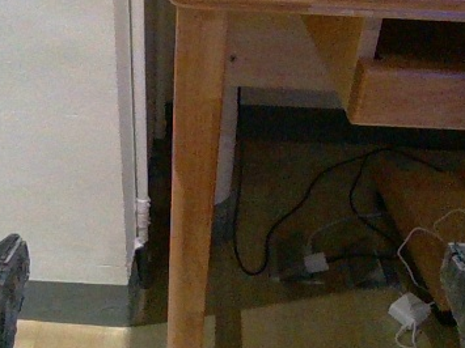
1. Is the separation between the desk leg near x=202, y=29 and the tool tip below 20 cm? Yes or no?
No
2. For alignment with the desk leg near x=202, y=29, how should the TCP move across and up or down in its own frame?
Right 0.2 cm, down 4.1 cm
